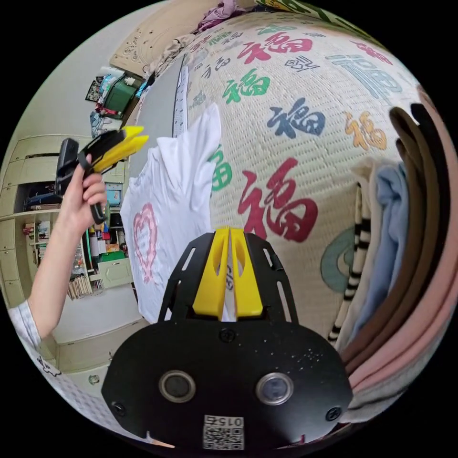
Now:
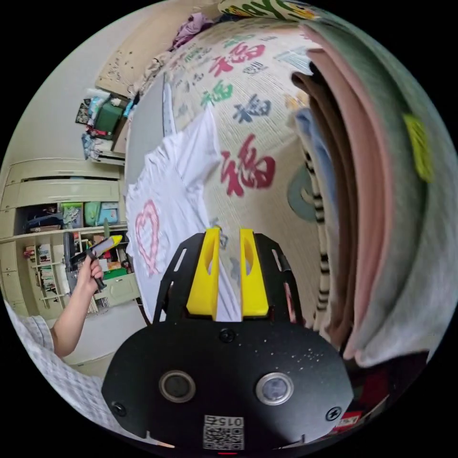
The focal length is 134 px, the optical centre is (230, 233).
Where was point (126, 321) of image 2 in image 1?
[120, 303]
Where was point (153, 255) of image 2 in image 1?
[150, 264]
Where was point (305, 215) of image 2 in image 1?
[333, 285]
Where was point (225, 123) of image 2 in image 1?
[256, 129]
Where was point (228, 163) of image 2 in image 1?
[251, 189]
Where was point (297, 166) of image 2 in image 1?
[345, 227]
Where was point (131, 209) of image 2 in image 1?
[130, 204]
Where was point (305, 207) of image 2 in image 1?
[336, 277]
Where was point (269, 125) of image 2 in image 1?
[319, 151]
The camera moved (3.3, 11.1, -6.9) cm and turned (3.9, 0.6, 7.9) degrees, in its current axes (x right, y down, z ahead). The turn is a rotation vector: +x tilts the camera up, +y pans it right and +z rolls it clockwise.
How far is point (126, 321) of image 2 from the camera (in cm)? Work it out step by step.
In image 1: (120, 303)
Lens distortion: too large to triangulate
Depth by eye ~ 218.2 cm
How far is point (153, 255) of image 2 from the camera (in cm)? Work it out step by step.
In image 1: (150, 264)
Lens distortion: too large to triangulate
Depth by eye ~ 55.6 cm
